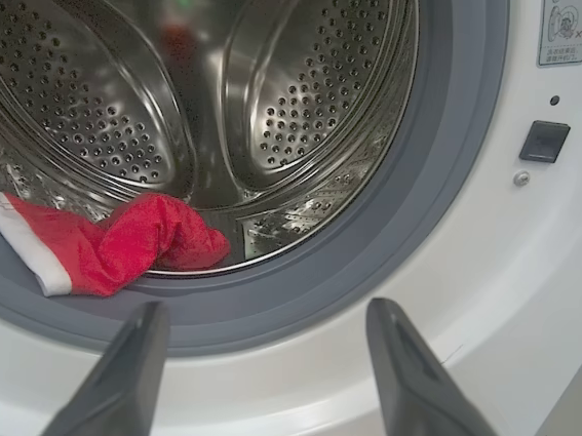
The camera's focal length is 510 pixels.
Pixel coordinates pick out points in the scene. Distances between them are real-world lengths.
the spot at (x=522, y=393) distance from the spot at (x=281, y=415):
180mm
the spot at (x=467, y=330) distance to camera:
337mm
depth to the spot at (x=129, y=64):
528mm
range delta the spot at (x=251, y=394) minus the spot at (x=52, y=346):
48mm
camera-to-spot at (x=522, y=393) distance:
375mm
